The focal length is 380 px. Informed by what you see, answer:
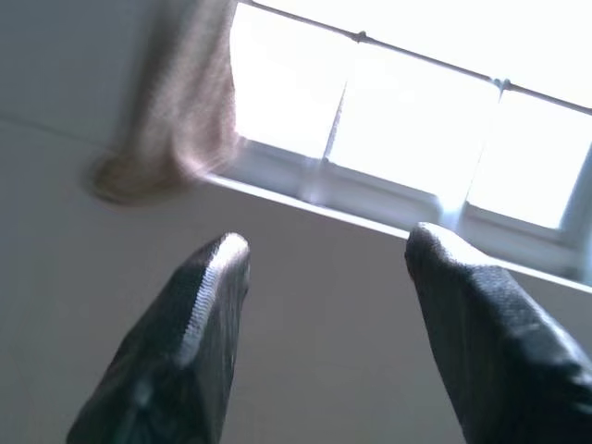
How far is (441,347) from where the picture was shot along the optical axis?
3.17 inches

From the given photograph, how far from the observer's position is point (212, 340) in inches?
2.62

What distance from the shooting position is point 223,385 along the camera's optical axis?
74 mm

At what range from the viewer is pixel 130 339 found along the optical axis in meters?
0.06

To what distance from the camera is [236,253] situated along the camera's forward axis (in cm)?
9.0

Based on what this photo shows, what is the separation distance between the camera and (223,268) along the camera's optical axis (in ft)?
0.26

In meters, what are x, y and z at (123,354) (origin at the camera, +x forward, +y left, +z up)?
(0.060, 0.028, -0.022)

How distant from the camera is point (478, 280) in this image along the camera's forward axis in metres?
0.07

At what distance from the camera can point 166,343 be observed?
5.9 centimetres

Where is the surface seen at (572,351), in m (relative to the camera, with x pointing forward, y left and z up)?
(0.055, -0.041, -0.020)

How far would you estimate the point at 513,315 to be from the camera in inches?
2.39
